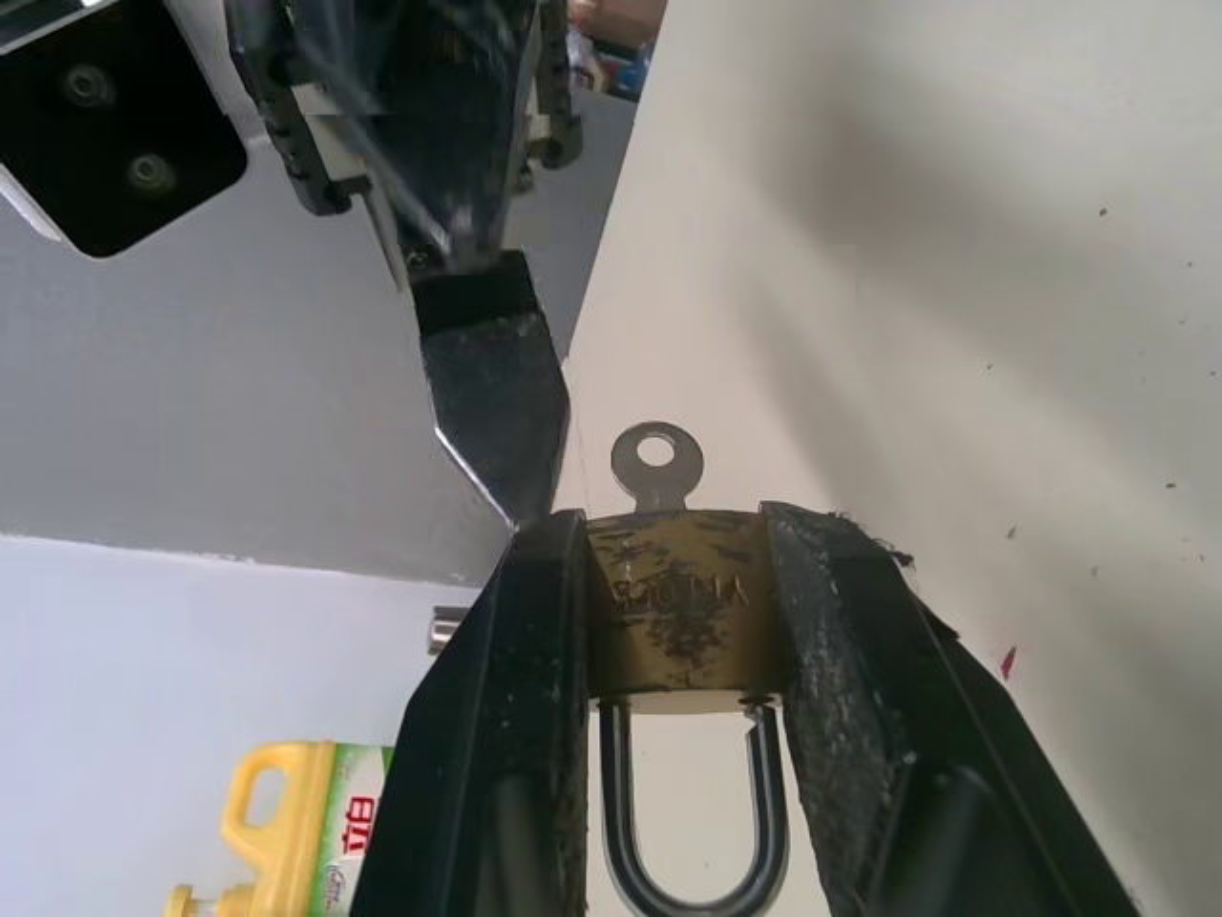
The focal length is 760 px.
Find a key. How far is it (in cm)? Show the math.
Position in the image: (657, 465)
Opposite edges: (611, 466), (703, 466)
Span in pixels = 703 - 611 = 92 px
True span ≈ 1.6 cm
Distance = focal length × true span / span in pixels = 760 × 1.6 / 92 = 13.2 cm
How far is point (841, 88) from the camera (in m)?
0.260
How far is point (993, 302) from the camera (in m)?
0.171
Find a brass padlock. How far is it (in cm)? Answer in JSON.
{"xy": [684, 612], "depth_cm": 8.6}
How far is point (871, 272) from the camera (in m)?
0.223
